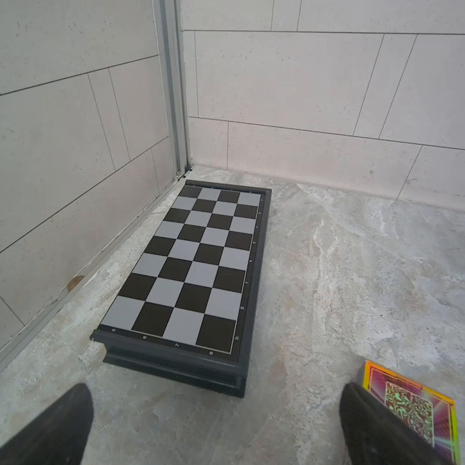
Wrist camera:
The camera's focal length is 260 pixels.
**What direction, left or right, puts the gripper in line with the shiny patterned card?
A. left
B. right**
B

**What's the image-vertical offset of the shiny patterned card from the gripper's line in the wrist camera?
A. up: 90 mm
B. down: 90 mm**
B

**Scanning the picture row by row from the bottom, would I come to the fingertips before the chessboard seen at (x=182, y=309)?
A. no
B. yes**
B

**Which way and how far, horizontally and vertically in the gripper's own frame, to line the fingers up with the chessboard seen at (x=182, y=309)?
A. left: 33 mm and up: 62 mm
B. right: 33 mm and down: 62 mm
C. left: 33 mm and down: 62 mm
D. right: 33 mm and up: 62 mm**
C

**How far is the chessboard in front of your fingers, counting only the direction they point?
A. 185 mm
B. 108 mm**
B

